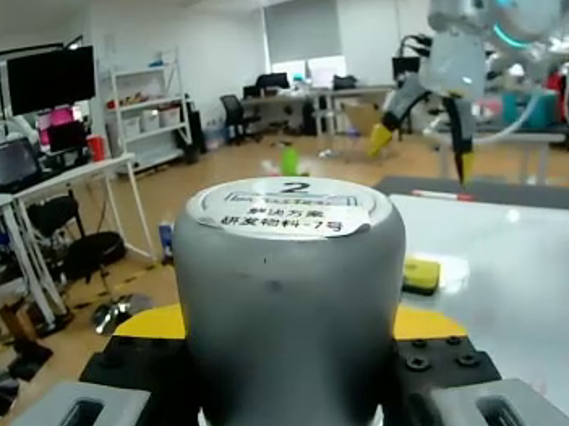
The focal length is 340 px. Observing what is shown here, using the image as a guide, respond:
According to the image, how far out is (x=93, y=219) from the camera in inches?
121.79

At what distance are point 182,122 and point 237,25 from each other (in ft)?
6.89

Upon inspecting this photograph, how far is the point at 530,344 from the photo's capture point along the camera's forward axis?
11.39 inches

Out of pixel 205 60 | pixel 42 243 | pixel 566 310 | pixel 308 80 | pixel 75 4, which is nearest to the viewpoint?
pixel 566 310

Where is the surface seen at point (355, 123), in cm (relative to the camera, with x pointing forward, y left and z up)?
(366.8, -79.4, 98.0)

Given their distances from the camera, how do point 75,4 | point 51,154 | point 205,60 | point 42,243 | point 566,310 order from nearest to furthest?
point 566,310
point 51,154
point 42,243
point 75,4
point 205,60

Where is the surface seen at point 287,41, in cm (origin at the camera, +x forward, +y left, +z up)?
(541.5, -4.1, 295.6)

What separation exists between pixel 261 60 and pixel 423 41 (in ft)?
19.99

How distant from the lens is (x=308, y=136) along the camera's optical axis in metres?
5.38

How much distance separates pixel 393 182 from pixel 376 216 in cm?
82.4

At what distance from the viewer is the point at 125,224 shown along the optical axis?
9.641ft

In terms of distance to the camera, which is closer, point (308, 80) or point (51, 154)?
point (51, 154)

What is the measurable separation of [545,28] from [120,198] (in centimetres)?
404.5

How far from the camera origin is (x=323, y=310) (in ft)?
0.21

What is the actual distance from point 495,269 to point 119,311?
1775mm

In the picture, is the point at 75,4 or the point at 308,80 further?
the point at 308,80

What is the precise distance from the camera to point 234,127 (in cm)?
557.5

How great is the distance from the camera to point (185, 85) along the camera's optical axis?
4.95 m

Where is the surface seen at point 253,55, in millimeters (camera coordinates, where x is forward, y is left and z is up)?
(5714, 577, 2812)

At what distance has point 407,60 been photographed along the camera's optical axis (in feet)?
13.68

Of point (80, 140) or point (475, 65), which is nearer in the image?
point (475, 65)

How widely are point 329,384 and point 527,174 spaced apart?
9.660 ft

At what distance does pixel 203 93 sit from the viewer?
520.4 cm
